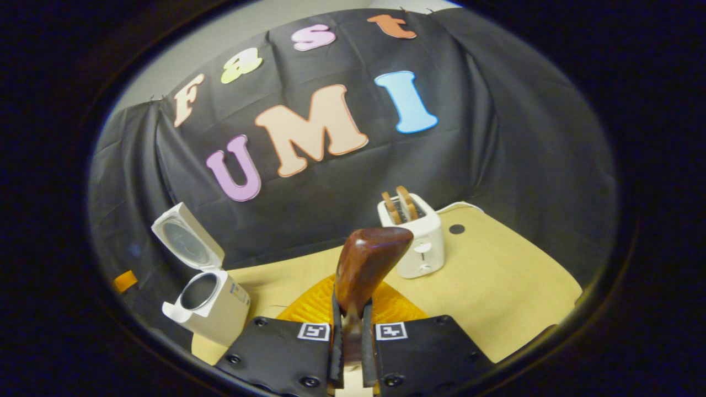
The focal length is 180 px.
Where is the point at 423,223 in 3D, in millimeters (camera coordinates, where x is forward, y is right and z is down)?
(362, 154, 50)

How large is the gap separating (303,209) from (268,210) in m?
0.162

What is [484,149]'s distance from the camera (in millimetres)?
595

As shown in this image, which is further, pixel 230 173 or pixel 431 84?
pixel 230 173

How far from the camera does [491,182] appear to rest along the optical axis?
2.127 feet

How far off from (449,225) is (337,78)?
2.482 ft

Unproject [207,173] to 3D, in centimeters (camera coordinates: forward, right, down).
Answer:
(58.2, -66.6, -15.0)

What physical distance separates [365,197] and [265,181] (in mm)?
420

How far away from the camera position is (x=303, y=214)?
2.363ft

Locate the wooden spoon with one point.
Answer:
(367, 264)

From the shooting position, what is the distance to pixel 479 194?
677mm

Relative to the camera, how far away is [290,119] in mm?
570

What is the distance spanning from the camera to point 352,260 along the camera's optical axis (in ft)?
0.261

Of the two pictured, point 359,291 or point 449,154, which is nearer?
point 359,291

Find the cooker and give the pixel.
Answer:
(212, 303)

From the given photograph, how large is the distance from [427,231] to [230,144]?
0.801m

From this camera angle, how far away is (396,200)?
0.505 metres

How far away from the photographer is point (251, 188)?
2.171 ft

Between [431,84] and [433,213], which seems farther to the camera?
[431,84]
